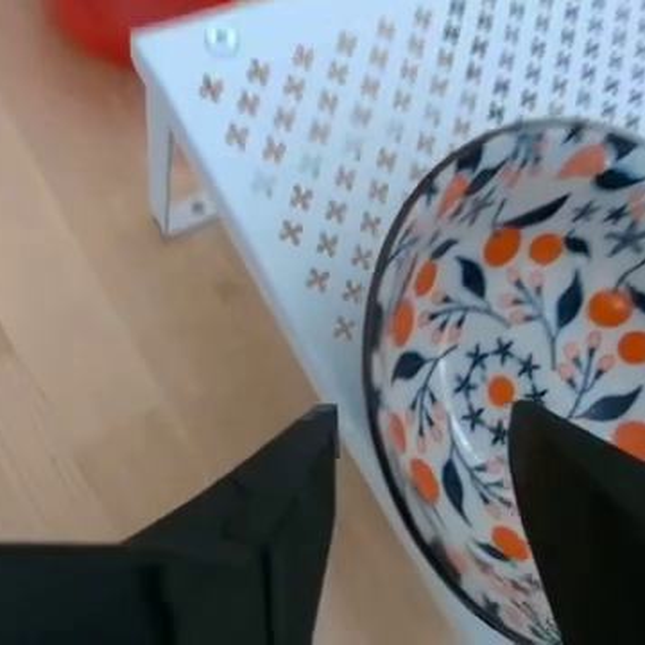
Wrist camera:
Starting from the middle of the photo, should the arm slide right or left to avoid the patterned bowl at (x=577, y=294)? Left
To slip past the patterned bowl at (x=577, y=294) without contact, should the gripper travel along the left or right part of the frame? Left
